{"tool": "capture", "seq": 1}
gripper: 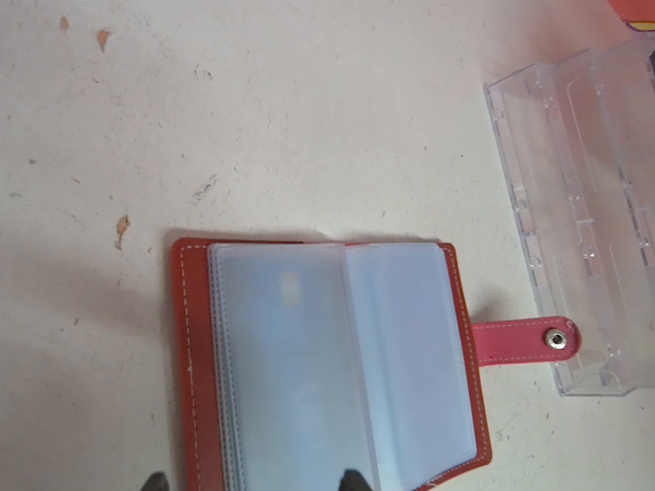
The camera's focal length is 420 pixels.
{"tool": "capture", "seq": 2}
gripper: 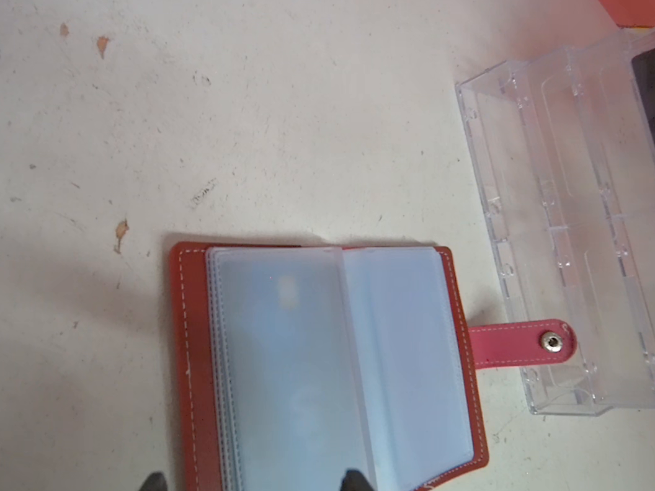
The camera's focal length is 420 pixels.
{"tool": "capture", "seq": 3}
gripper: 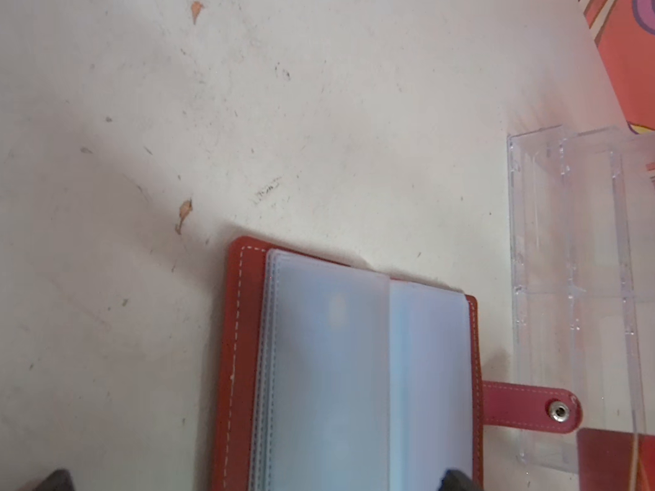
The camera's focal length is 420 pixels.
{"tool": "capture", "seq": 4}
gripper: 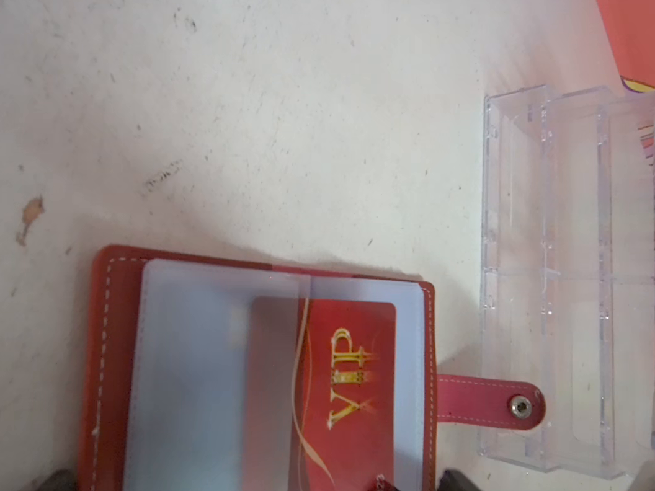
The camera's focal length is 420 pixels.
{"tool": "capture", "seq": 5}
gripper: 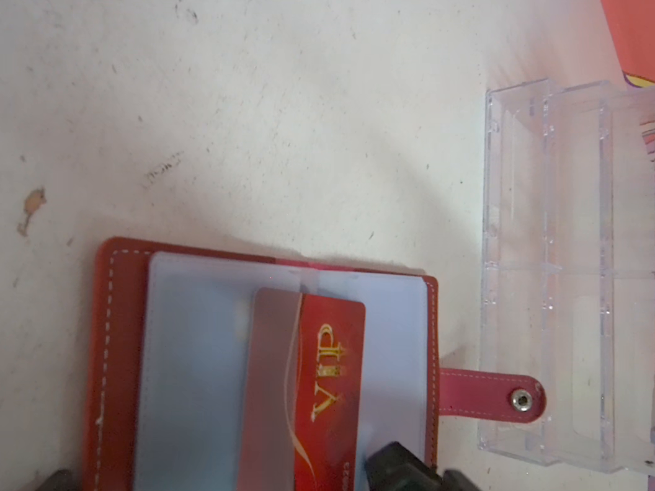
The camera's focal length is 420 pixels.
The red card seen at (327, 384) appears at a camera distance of one hundred forty-one millimetres.
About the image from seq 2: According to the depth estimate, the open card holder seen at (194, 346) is one hundred twenty-nine millimetres from the camera.
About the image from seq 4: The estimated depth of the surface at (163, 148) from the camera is one hundred eleven millimetres.
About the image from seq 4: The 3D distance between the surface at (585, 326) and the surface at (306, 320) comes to two hundred eight millimetres.
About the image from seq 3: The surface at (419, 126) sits two hundred twenty-nine millimetres from the camera.
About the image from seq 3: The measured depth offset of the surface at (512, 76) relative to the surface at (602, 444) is one hundred sixty millimetres.
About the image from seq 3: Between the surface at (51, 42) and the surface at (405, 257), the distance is one hundred fifty-nine millimetres.
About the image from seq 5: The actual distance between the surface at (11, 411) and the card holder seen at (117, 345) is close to twenty-five millimetres.
